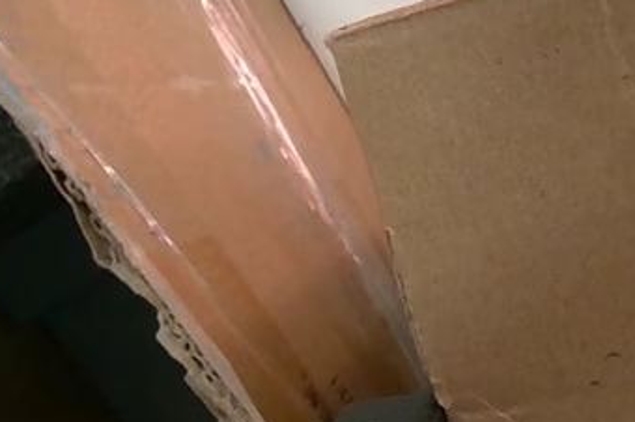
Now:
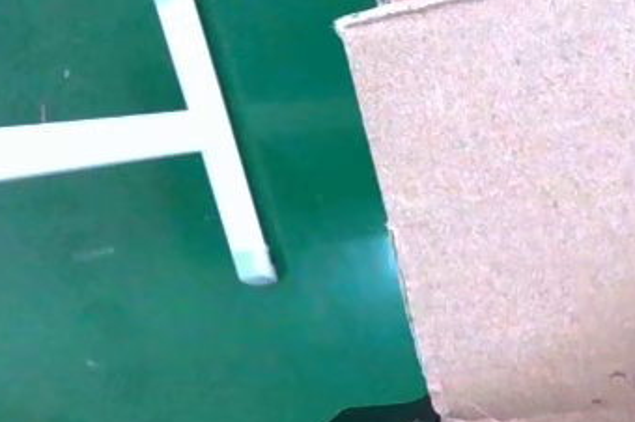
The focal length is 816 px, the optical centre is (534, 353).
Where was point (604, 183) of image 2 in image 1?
moved
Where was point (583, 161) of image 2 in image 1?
moved
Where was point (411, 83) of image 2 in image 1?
moved
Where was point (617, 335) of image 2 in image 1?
moved
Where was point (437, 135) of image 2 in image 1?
moved
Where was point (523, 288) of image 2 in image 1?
moved
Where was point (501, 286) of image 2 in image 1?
moved
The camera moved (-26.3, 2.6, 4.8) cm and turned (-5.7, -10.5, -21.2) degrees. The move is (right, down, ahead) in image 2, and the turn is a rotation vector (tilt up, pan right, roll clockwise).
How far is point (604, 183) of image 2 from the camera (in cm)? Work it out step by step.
Same point in image 1: it moved, so can't triangulate
Estimated depth: about 12.2 cm
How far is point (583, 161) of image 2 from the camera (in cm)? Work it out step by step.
Same point in image 1: it moved, so can't triangulate
Estimated depth: about 12.2 cm
